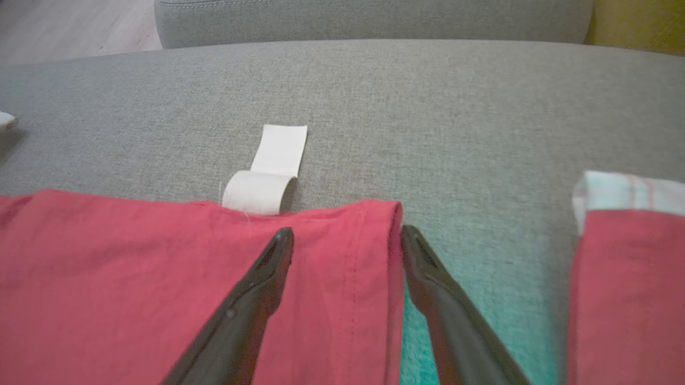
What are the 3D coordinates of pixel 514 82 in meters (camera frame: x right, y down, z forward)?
(0.099, -0.076, 0.150)

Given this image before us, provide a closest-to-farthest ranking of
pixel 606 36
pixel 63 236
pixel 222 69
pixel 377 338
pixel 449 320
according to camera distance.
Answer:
pixel 449 320, pixel 377 338, pixel 63 236, pixel 222 69, pixel 606 36

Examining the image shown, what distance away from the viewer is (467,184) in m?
0.120

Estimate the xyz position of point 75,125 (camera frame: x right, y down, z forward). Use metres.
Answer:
(-0.182, -0.060, 0.171)

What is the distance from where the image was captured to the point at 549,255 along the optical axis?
10.3cm

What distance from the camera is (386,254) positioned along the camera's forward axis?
9.9cm

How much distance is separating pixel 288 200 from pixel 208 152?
5.9 cm

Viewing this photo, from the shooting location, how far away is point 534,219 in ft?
0.361

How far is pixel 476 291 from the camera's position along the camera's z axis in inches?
3.96

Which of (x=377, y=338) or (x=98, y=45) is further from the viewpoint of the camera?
(x=98, y=45)

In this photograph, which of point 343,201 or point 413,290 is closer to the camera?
point 413,290

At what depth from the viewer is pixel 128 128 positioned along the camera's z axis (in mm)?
162

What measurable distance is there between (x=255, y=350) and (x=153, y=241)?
0.250 ft

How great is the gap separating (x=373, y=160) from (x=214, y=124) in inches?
3.83

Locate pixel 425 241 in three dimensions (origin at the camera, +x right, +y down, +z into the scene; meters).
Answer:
(0.030, 0.010, 0.094)

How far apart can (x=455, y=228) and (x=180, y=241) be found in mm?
117

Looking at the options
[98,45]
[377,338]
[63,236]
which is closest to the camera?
[377,338]

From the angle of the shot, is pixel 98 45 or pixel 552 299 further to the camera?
pixel 98 45

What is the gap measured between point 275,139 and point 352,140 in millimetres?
42

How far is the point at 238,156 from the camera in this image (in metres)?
0.140

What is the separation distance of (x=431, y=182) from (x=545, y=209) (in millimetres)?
49

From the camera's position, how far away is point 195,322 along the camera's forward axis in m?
0.100

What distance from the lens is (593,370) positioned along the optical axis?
7.1 cm
